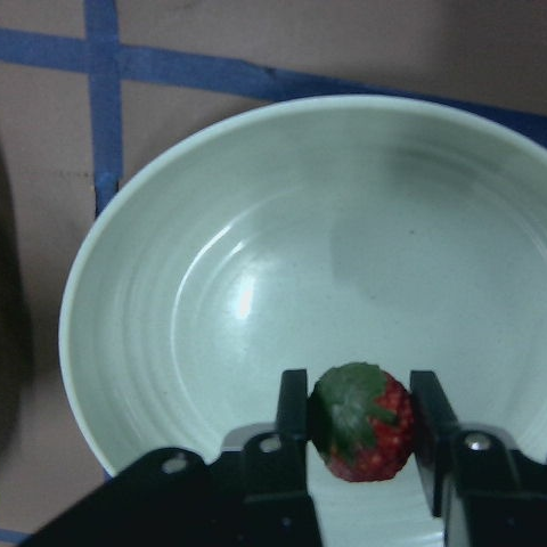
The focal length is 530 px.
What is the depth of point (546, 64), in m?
0.155
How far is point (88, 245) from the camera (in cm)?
15.8
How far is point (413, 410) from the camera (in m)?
0.142
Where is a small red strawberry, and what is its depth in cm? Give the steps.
Location: (360, 407)
Edge pixels: (361, 362), (361, 481)
Apparent size = 481 - 362 = 119 px
Actual size ≈ 3.1 cm
Depth = focal length * actual size / apparent size = 530 * 3.1 / 119 = 13.8 cm
